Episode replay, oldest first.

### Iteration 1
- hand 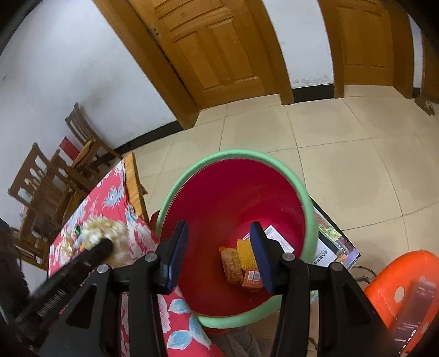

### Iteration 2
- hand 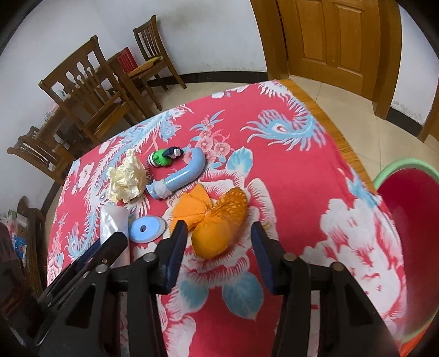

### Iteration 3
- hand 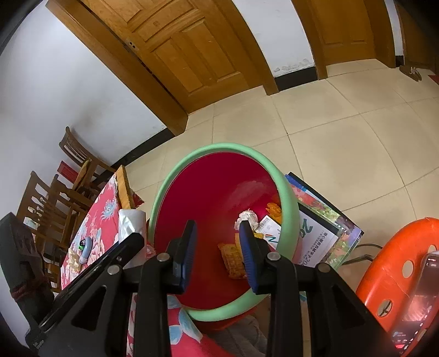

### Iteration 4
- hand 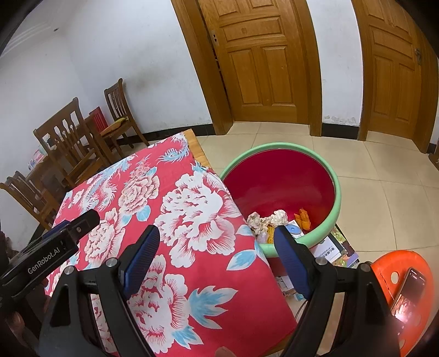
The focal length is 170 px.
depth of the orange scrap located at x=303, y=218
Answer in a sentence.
In camera coordinates, the orange scrap located at x=303, y=218 has a depth of 16.1 inches.
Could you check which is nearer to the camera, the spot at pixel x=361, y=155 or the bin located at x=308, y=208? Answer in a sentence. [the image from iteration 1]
The spot at pixel x=361, y=155 and the bin located at x=308, y=208 differ in depth, and the closer of them is the bin located at x=308, y=208.
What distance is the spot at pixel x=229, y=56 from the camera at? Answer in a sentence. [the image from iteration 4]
The camera's distance to the spot at pixel x=229, y=56 comes out to 48.3 inches.
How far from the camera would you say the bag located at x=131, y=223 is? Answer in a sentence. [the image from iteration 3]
The estimated depth of the bag located at x=131, y=223 from the camera is 6.4 inches.
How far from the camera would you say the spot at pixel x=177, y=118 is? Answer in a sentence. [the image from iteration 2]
The spot at pixel x=177, y=118 sits 10.2 inches from the camera.
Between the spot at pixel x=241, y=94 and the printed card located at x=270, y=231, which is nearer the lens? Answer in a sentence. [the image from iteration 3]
Comparing how far the printed card located at x=270, y=231 and the spot at pixel x=241, y=94 are from the camera, the nearer is the printed card located at x=270, y=231.
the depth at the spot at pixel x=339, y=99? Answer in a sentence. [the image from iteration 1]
Seen from the camera, the spot at pixel x=339, y=99 lies at a depth of 36.6 inches.
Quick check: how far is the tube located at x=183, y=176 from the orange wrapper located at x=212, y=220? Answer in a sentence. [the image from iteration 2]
Measured point to point, the tube located at x=183, y=176 and the orange wrapper located at x=212, y=220 are 2.6 inches apart.
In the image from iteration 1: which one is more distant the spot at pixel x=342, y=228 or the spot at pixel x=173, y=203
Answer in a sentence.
Of the spot at pixel x=342, y=228 and the spot at pixel x=173, y=203, the one sitting further away is the spot at pixel x=342, y=228.
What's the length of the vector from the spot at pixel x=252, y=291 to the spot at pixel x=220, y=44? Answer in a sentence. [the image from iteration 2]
Going straight from the spot at pixel x=252, y=291 to the spot at pixel x=220, y=44 covers 60.6 inches.
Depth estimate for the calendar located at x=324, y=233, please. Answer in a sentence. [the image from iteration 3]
The camera depth at the calendar located at x=324, y=233 is 12.3 inches.
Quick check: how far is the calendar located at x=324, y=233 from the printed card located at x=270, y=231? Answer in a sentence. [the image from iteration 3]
Between the calendar located at x=324, y=233 and the printed card located at x=270, y=231, the distance is 5.1 inches.
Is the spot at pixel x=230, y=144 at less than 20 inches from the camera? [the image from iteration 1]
no
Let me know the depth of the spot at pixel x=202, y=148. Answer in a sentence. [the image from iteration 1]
In camera coordinates, the spot at pixel x=202, y=148 has a depth of 48.2 inches.
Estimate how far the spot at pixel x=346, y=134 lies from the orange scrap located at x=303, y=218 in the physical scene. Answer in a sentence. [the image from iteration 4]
The Euclidean distance from the orange scrap located at x=303, y=218 to the spot at pixel x=346, y=134 measures 46.2 inches.
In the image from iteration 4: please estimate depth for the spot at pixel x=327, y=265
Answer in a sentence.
The camera sees the spot at pixel x=327, y=265 at a depth of 2.5 inches.
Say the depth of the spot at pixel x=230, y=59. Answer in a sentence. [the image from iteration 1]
The z-distance from the camera to the spot at pixel x=230, y=59 is 43.1 inches.
